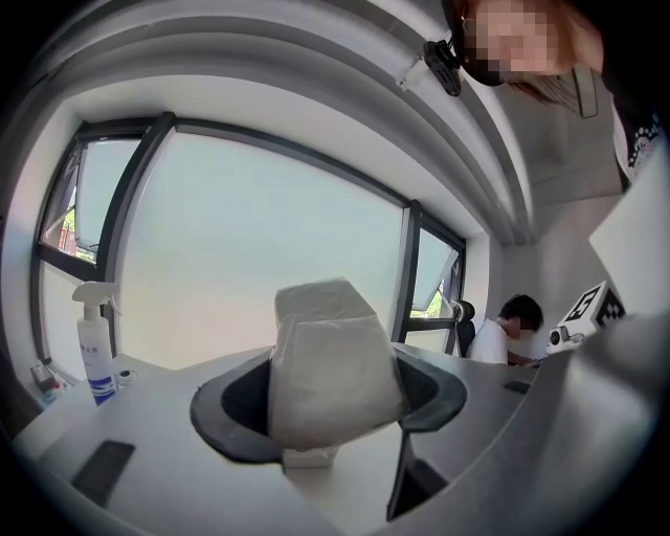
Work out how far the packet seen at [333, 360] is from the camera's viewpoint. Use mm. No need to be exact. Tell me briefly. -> Maybe 82 mm.
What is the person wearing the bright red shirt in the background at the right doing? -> The seated person in the background at the right is wearing a white shirt, not a red one, and appears to be looking downward.
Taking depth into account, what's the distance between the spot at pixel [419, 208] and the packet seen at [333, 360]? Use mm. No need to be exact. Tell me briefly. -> My estimate is 1249 mm.
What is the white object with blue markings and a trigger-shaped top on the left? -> It is a spray bottle.
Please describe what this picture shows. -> A fisheye view of a bright room shows a pale wrapped item near a dark-edged gripper, with large windows behind it, a bottle to the left, and two people on the right side.
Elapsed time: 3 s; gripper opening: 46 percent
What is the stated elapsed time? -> The stated elapsed time is 3 s.
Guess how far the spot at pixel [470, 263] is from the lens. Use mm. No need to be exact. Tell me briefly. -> It's roughly 1302 mm from the lens.
